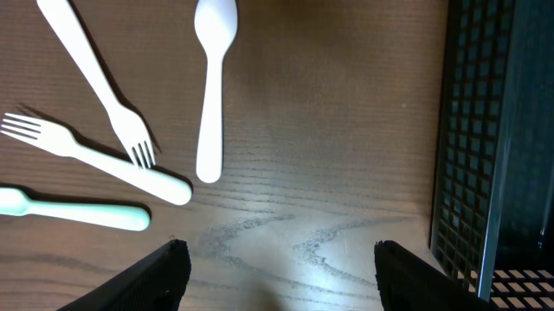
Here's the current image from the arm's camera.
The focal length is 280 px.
1. Relative to where the hand is now, is the pale handle near x=210, y=136 left or right? Reply in plain English.
To center on the pale handle near x=210, y=136, the arm must translate left.
2. How much do the fingers need to go left or right to get in line with the white plastic utensil near x=216, y=16? Reply in plain English.
The horizontal offset in the image from the tool tip to the white plastic utensil near x=216, y=16 is 4.8 centimeters left.
3. Would moving the gripper 8 centimeters in its pointing direction leave it still before the white fork near x=127, y=124? Answer yes or no.
Yes
4. What is the depth value of the pale handle near x=210, y=136? Reply in plain English.
Looking through the camera, the pale handle near x=210, y=136 is about 23.9 centimeters away.
5. Does the TCP fall short of the spoon near x=116, y=216 after 20 centimeters along its heading? Answer yes or no.
No
6. How far do I shift left or right to line up with the spoon near x=116, y=216? Reply in plain English.
The left-right offset of the spoon near x=116, y=216 with respect to the end effector is 14.5 centimeters left.
7. What direction, left or right, puts the gripper in line with the white fork near x=127, y=124? Reply in plain English.
Compared with the jaws, the white fork near x=127, y=124 is off to the left.
8. How far should the fingers shift up or down, in the wrist frame, to be in line with the white plastic utensil near x=216, y=16? Reply in plain English.
In end-effector coordinates, the vertical delta from the gripper's pointing axis to the white plastic utensil near x=216, y=16 is 7.4 centimeters up.
